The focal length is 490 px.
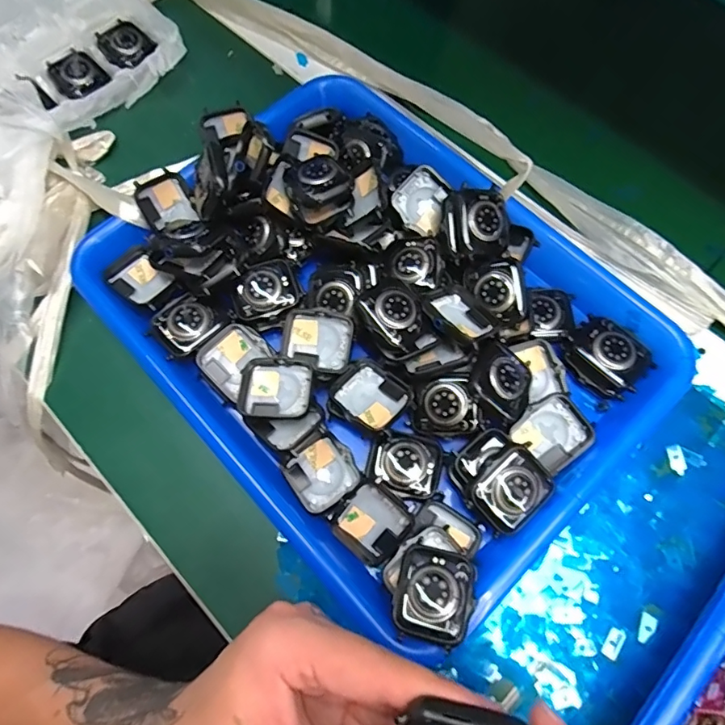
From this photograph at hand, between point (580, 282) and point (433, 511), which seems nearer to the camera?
point (433, 511)

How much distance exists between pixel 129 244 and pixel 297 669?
0.282 m

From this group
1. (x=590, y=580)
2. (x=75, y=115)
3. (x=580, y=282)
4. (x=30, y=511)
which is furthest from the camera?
(x=30, y=511)

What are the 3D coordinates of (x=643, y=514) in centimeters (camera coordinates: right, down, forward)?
(16.4, 8.8, 28.7)

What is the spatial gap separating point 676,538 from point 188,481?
290 millimetres

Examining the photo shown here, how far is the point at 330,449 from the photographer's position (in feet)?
0.983

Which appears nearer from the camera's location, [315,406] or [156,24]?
[315,406]

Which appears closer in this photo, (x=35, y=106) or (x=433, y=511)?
(x=433, y=511)

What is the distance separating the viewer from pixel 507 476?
0.265 metres

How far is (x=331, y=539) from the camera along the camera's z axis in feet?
0.912

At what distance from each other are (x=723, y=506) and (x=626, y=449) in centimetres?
7.4

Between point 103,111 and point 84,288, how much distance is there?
0.168 metres

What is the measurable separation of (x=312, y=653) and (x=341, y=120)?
314 mm

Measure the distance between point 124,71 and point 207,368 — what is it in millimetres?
268

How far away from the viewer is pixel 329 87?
1.190 ft

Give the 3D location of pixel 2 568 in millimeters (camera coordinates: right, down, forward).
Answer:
(-568, 326, 779)

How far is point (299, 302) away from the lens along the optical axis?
31.5 centimetres

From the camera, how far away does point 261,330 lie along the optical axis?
1.050 feet

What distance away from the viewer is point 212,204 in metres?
0.320

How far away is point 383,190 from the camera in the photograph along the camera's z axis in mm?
307

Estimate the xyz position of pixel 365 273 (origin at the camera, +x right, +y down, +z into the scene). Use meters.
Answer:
(0.002, -0.056, 0.311)

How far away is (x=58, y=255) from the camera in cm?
33.3

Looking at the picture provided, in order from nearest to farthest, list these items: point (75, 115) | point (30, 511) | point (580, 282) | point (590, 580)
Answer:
point (590, 580) < point (580, 282) < point (75, 115) < point (30, 511)
